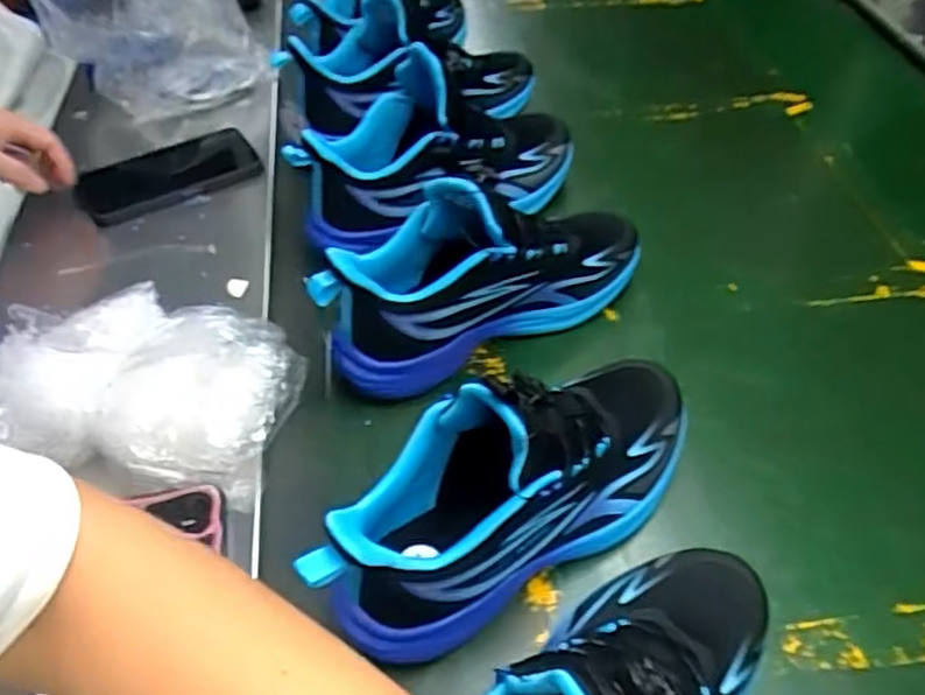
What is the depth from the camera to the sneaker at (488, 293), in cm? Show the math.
Edges: (332, 361), (636, 229)
Physical span parallel to the image plane ≈ 25.8 cm
Span in the image = √((636 − 332)² + (361 − 229)²) = 331 px
Focal length ≈ 750 px
Depth = focal length × physical span ÷ span in the image = 750 × 25.8 ÷ 331 = 58.5 cm
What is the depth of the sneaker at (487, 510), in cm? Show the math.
Edges: (331, 607), (678, 386)
Physical span parallel to the image plane ≈ 25.1 cm
Span in the image = √((678 − 331)² + (607 − 386)²) = 411 px
Depth = focal length × physical span ÷ span in the image = 750 × 25.1 ÷ 411 = 45.8 cm
